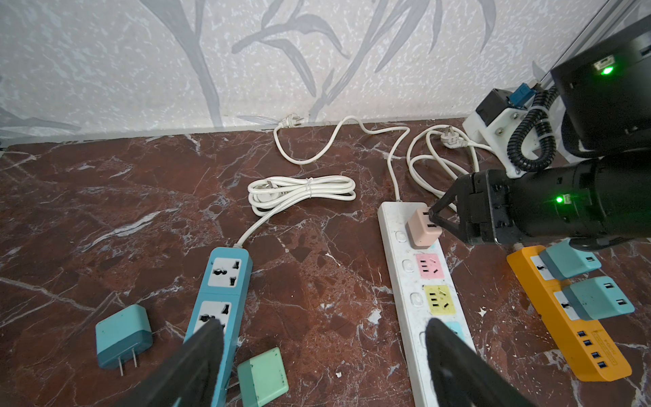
Q: Which direction, right or left, do you sweep the dark teal cube plug near column 595, row 297 to get it closer to the gripper, as the camera sees it?
A: right
B: left
A: B
Q: If the dark teal cube plug near column 595, row 297 were knocked straight sideways toward the closer of the photo's left and right edges, which edge would it head for, right or left?
A: left
B: right
A: B
Q: If a hook dragged the blue power strip near column 227, row 276 horizontally until it reached the nearer side edge of the picture, would it move right or left?
A: right
B: left
A: B
Q: Quick one, camera's view: which side of the blue power strip near column 227, row 276 is farther from the gripper, right or left?
A: left
B: right
A: A
